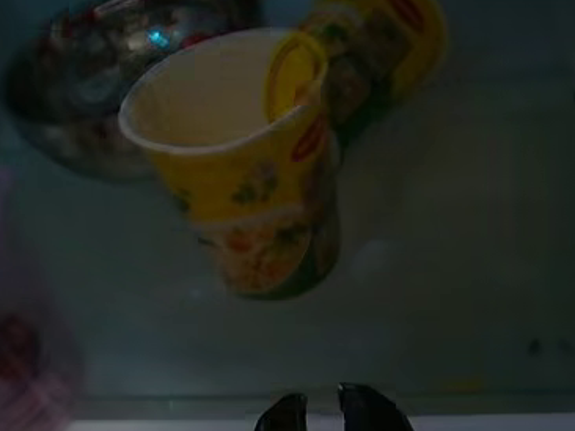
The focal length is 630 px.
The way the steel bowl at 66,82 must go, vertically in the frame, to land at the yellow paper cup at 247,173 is down.
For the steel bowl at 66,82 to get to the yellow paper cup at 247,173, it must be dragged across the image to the right.
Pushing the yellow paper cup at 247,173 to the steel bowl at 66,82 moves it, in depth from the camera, farther
